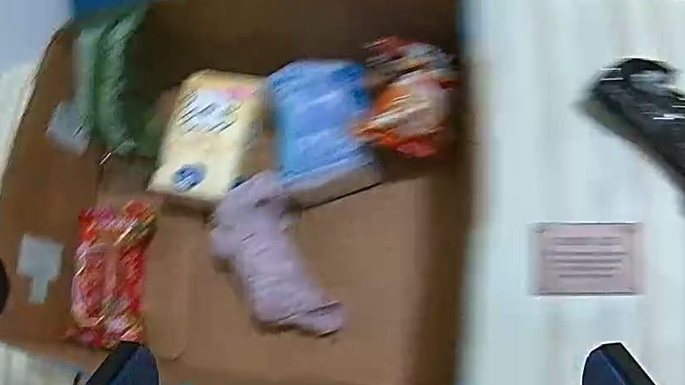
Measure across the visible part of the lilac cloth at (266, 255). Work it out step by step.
Real size ≈ 10.5 cm
Endpoints: (236, 186), (299, 330)
Size in pixels = √((299 − 236)² + (330 − 186)²) = 157 px
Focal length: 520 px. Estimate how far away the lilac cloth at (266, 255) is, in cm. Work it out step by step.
Depth = focal length × real size / size in pixels = 520 × 10.5 / 157 = 34.8 cm
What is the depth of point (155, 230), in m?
0.391
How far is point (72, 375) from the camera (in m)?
0.386
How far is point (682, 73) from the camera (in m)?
0.339
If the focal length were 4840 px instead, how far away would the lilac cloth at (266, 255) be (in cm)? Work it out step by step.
Depth = focal length × real size / size in pixels = 4840 × 10.5 / 157 = 323.7 cm
